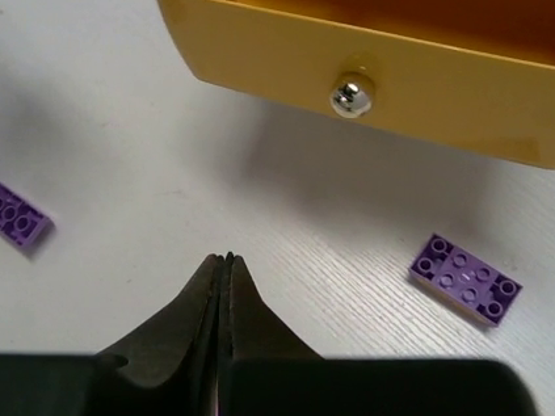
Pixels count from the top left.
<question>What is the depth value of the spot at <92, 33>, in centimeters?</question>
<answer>About 48.2 centimeters from the camera.</answer>
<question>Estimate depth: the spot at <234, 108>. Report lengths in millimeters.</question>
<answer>Roughly 427 millimeters from the viewpoint.</answer>
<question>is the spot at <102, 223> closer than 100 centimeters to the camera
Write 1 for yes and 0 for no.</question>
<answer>1</answer>
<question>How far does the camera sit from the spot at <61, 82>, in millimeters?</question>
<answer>It's 466 millimeters away.</answer>
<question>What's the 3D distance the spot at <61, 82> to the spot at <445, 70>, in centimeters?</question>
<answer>It comes to 36.7 centimeters.</answer>
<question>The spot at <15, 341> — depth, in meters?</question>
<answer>Estimated at 0.381 meters.</answer>
